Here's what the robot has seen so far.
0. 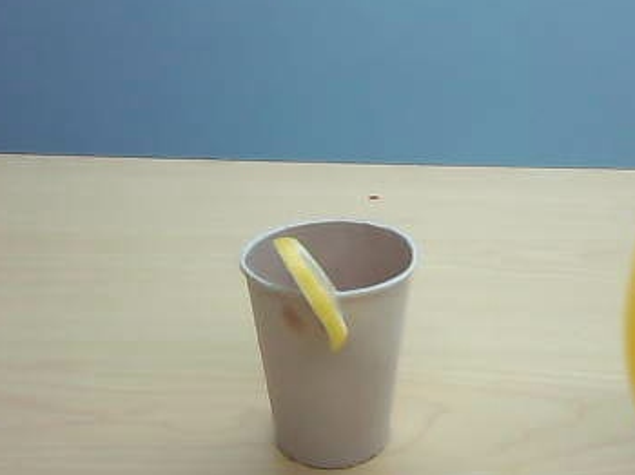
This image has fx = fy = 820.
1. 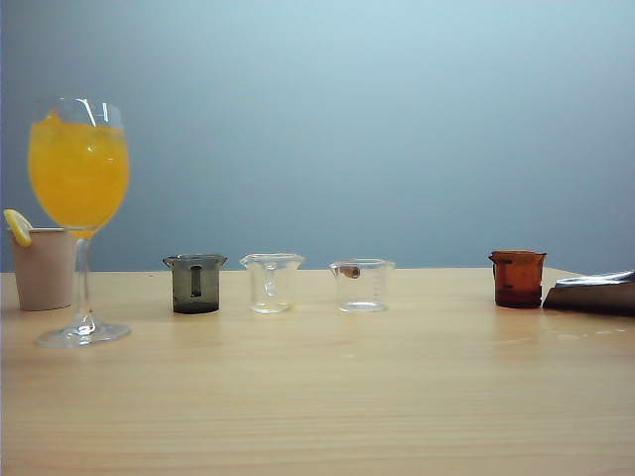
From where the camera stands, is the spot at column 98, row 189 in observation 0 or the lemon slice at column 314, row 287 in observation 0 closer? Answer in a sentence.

The lemon slice at column 314, row 287 in observation 0 is the nearer one.

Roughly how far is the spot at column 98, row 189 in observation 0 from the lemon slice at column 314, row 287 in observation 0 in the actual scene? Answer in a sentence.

I get 440 mm.

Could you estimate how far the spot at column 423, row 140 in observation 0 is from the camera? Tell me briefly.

Roughly 734 mm.

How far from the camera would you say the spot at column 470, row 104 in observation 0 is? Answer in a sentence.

I'd estimate 717 mm.

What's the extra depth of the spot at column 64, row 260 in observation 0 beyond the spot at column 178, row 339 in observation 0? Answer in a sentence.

The spot at column 64, row 260 in observation 0 is farther by 97 mm.

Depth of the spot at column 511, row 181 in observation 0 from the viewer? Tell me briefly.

695 mm from the camera.

